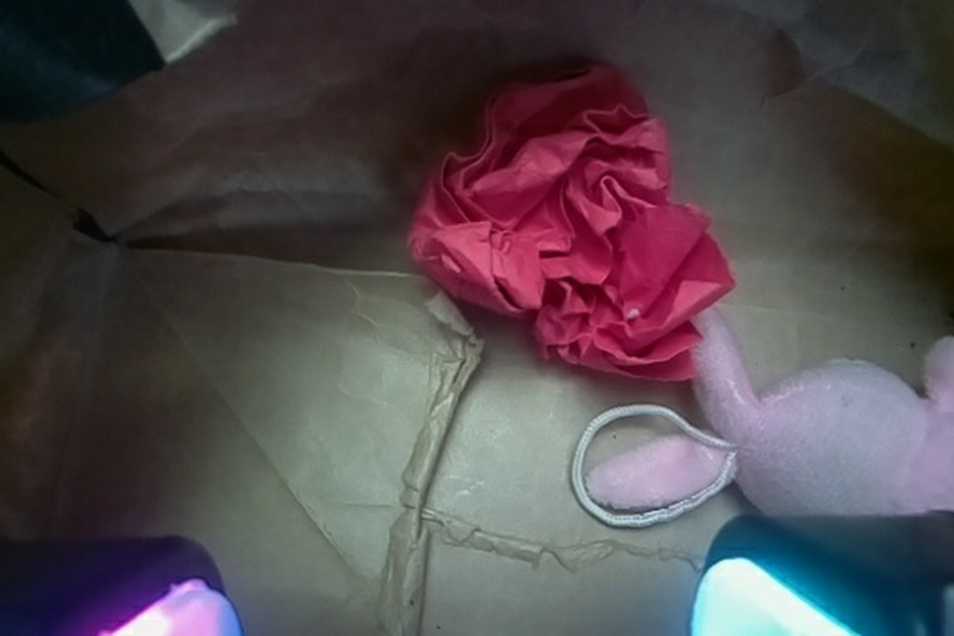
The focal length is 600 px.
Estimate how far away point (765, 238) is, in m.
0.146
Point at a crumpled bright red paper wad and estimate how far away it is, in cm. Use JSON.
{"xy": [571, 222], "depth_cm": 11.9}
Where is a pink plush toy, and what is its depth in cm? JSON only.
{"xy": [847, 440], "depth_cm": 10.6}
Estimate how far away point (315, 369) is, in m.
0.141
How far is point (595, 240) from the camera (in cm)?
11.9
